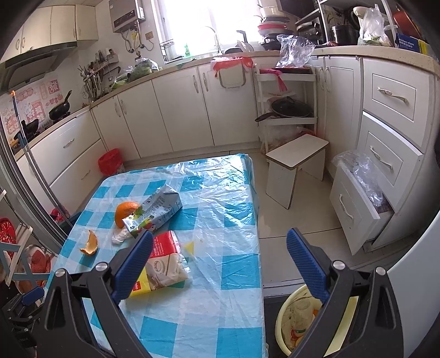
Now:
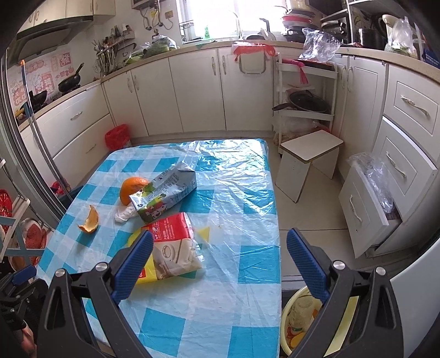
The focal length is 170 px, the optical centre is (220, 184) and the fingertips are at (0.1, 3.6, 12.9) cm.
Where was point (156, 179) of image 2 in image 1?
[145, 202]
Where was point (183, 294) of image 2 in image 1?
[174, 302]
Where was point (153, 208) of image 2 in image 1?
[144, 228]
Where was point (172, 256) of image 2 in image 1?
[162, 269]
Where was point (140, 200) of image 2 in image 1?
[132, 223]
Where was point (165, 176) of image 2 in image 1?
[152, 199]
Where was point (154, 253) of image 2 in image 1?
[147, 267]
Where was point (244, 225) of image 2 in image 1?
[225, 237]
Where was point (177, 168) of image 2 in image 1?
[162, 191]
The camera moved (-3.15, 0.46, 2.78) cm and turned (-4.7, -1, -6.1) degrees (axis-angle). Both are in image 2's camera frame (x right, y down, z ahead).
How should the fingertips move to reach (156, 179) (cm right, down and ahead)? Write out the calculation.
Match in image 1: (145, 202)
Lens distortion: small
Corrected for the turn = (145, 202) rotated by (4.7, 1, 6.1) degrees = (148, 180)
Shift in x = 148 - 156 = -8 px, too small to triangulate
Depth by eye: about 30.0 cm
Right of the camera: about -11.7 cm
Down from the camera: about -1.0 cm
Offset = (right, down, depth) - fingertips = (-11.7, -1.0, 30.0) - (0.1, 3.6, 12.9) = (-11.8, -4.6, 17.1) cm
If I closed now, would that point be between the fingertips? no
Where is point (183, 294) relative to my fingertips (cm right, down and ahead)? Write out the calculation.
Match in image 1: (174, 302)
Lens distortion: too large to triangulate
Depth by eye: about 17.9 cm
Right of the camera: about -4.6 cm
Down from the camera: about 13.9 cm
Offset = (right, down, depth) - fingertips = (-4.6, 13.9, 17.9) - (0.1, 3.6, 12.9) = (-4.7, 10.3, 5.0) cm
If I closed now, would that point be between the fingertips? no
